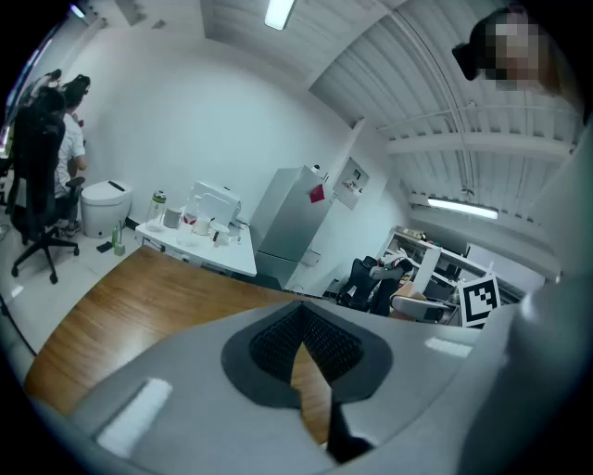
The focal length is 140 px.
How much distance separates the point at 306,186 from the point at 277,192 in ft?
0.97

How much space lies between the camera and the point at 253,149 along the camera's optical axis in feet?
4.77

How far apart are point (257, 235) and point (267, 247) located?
0.599ft

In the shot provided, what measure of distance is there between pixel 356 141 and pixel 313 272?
2.06m

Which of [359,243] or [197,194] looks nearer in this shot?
[197,194]

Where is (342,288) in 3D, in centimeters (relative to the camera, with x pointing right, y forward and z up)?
(73.0, 214.6, -87.6)

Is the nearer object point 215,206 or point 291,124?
point 215,206

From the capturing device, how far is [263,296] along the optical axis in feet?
1.95

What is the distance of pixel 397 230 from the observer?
2.78 meters

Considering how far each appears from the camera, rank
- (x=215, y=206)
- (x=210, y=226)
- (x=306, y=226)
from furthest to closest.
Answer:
(x=306, y=226), (x=215, y=206), (x=210, y=226)

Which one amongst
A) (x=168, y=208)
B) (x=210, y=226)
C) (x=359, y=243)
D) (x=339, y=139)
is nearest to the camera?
(x=168, y=208)

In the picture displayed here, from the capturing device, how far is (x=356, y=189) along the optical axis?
1.95 m

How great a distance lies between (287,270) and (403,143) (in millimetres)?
2581

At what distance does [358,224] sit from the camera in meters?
2.19

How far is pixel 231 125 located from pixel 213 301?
1.79 meters

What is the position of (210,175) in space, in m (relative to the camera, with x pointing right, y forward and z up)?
(-0.991, 1.379, 0.681)

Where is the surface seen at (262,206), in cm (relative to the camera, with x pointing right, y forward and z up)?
(-38.7, 150.6, 32.2)

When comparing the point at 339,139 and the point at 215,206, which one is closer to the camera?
the point at 215,206

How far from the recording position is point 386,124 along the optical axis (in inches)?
64.32

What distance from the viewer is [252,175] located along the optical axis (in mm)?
1542

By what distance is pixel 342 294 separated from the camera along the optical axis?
6.785 ft

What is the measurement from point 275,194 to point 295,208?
0.28 meters

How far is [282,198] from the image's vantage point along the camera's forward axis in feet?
3.96
